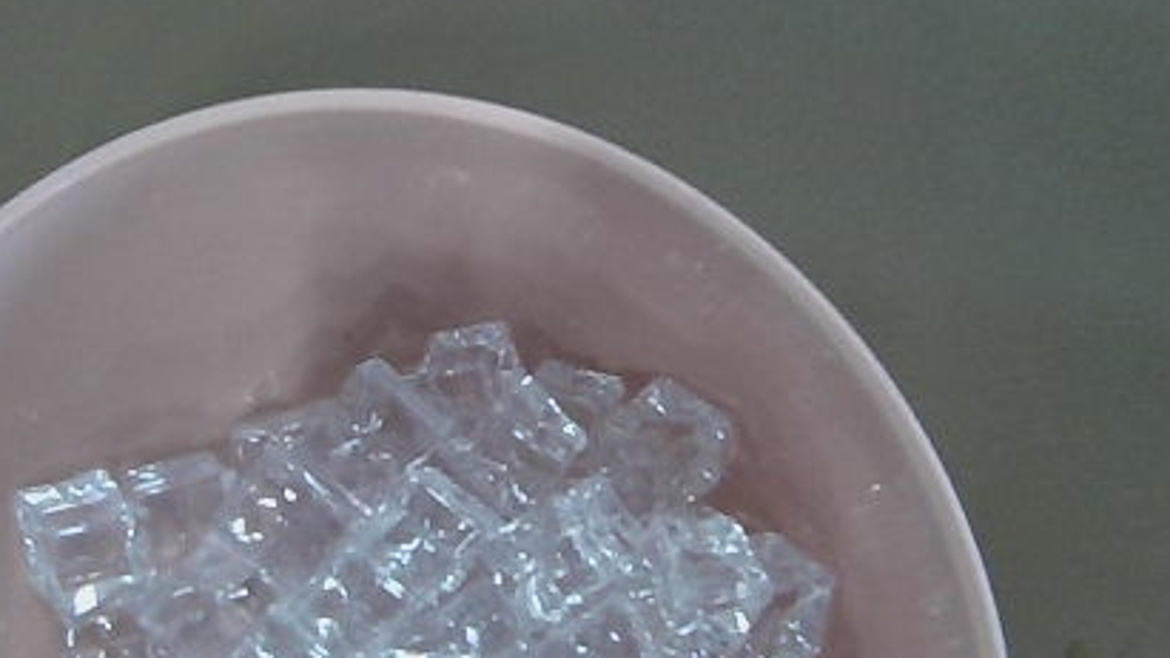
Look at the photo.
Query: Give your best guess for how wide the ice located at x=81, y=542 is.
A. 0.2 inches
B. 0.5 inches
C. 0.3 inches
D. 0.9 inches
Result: D.
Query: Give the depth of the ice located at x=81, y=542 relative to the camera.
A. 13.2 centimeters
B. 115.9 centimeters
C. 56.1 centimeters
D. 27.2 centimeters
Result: D.
